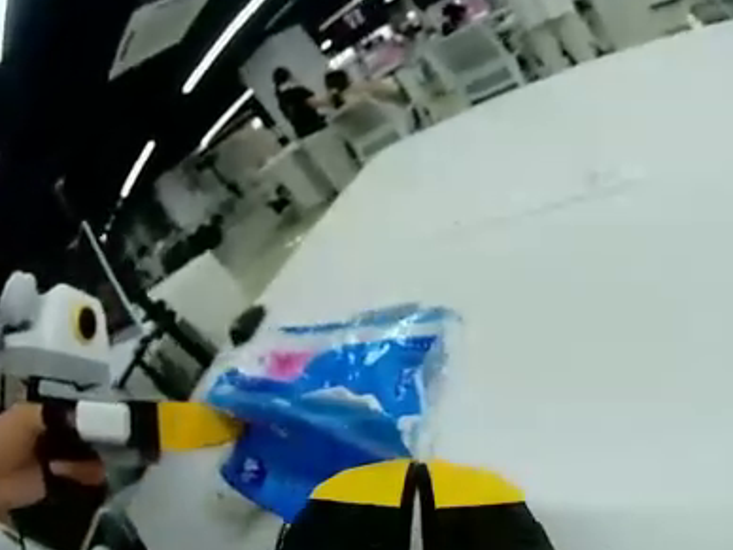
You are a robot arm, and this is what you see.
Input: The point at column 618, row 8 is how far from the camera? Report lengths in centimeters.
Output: 197.9 cm
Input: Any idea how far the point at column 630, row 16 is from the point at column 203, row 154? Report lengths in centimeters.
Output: 526.5 cm
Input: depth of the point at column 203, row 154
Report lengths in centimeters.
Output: 514.8 cm
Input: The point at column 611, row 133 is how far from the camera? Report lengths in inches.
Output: 18.8 in
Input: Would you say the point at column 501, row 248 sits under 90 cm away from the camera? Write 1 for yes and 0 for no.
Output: 1
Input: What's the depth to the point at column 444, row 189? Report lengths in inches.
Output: 27.1 in
